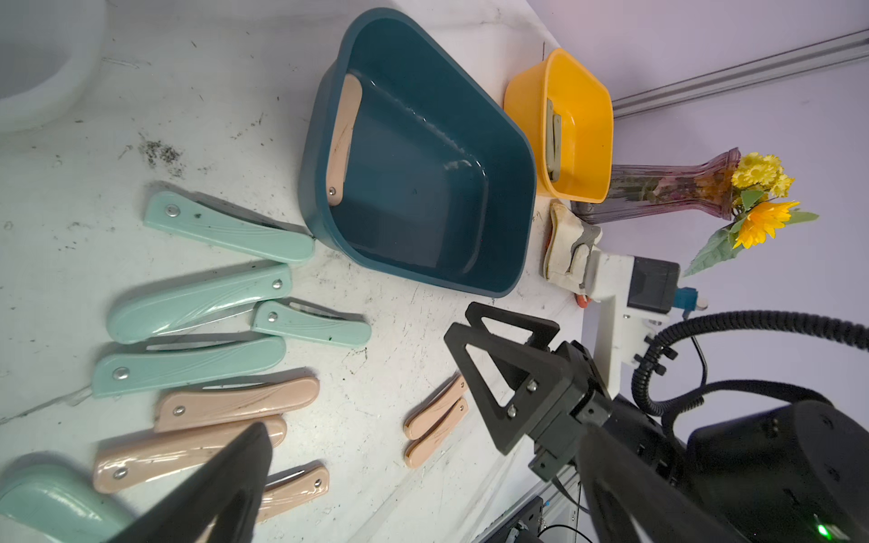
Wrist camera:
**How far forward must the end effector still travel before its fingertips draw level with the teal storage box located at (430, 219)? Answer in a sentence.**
To be level with the teal storage box located at (430, 219), the gripper must still advance 24.8 centimeters.

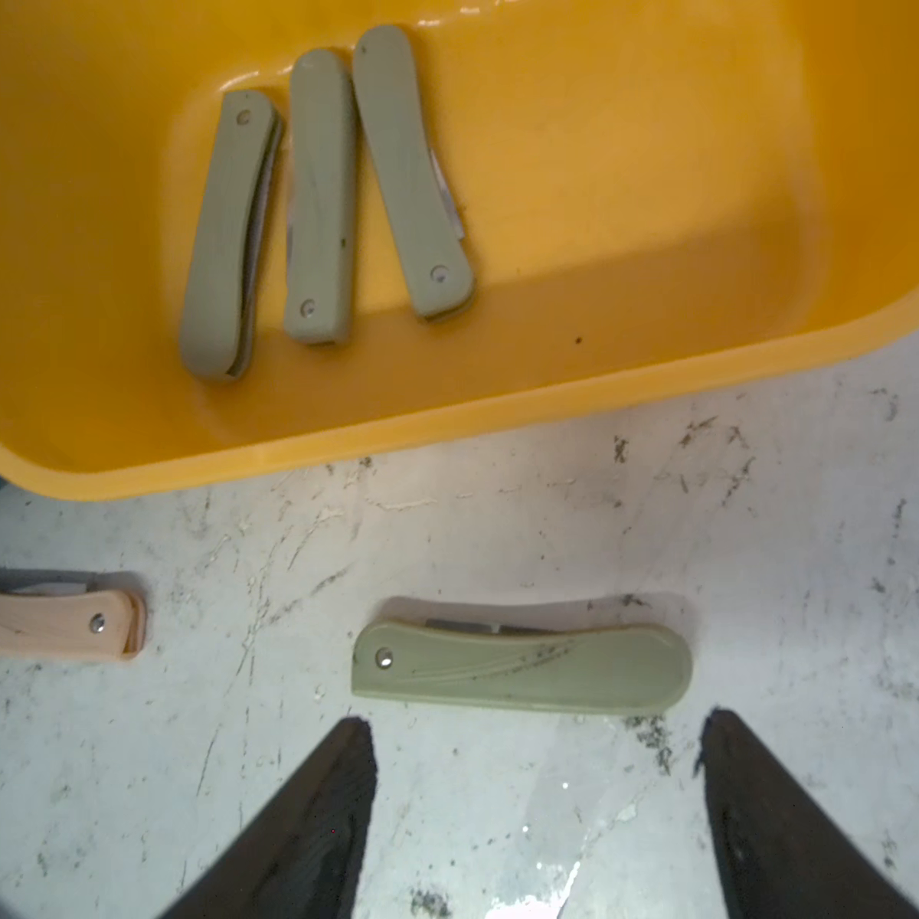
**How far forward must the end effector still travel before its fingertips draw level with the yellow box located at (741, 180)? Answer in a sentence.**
To be level with the yellow box located at (741, 180), the gripper must still advance 12.3 centimeters.

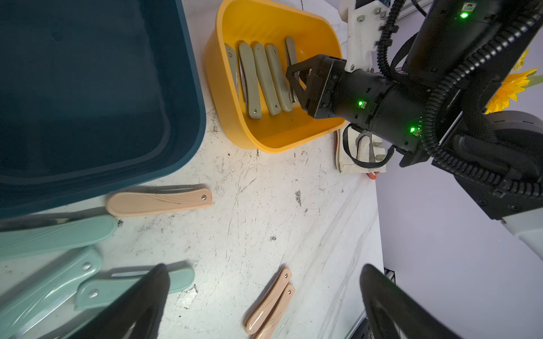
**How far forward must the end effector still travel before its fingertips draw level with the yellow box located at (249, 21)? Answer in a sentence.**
To be level with the yellow box located at (249, 21), the gripper must still advance 23.2 centimeters.

